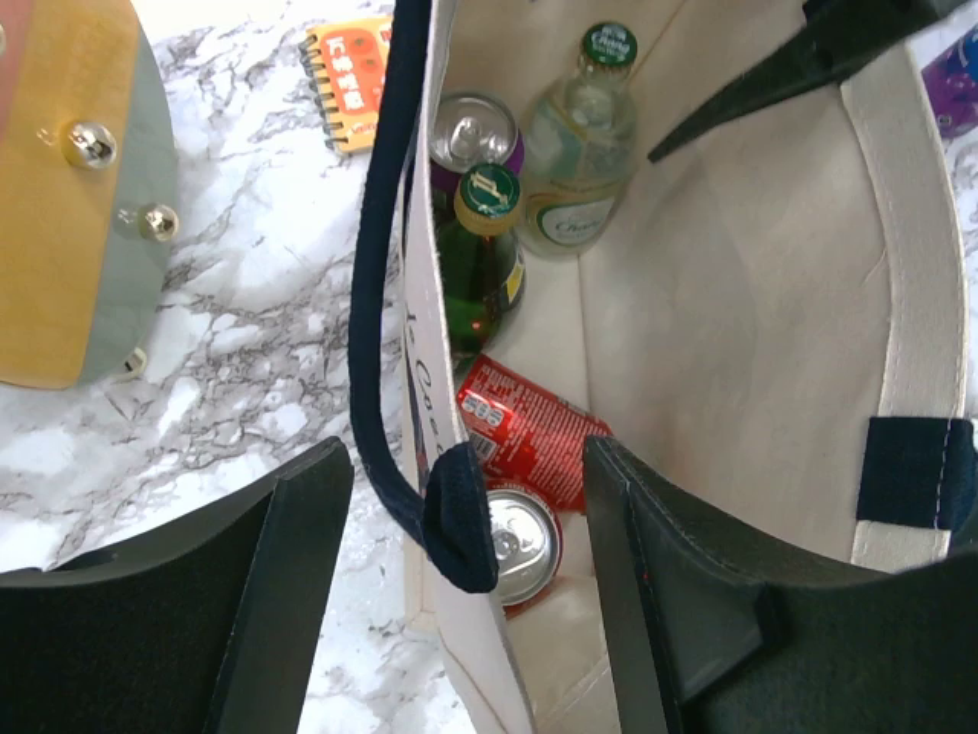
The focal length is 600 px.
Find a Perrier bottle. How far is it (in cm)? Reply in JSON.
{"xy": [480, 256], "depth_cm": 28.2}
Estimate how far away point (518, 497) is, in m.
0.297
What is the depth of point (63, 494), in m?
0.376
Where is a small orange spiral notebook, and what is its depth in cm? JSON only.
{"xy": [344, 54], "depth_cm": 44.6}
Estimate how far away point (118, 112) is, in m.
0.314
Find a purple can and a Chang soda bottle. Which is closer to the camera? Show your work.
Purple can: at (952, 72), depth ≈ 46.3 cm
Chang soda bottle: at (578, 129), depth ≈ 29.9 cm
Compare the depths: 29.9 < 46.3
Answer: Chang soda bottle
